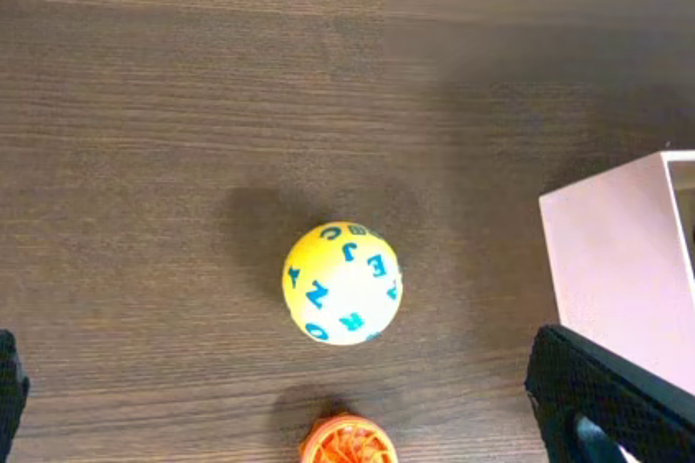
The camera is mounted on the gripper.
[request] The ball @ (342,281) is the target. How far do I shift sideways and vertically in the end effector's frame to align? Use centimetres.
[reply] It's 3.1 centimetres right and 9.8 centimetres down in the gripper's frame.
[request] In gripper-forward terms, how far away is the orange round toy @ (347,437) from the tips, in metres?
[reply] Something like 0.124 metres.
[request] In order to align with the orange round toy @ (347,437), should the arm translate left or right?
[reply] Right, that's it.
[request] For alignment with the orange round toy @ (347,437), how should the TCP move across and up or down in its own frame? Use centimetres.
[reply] You'd move 3.6 centimetres right and 18.6 centimetres down.
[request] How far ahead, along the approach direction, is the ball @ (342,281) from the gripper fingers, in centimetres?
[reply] Estimated 14.6 centimetres.
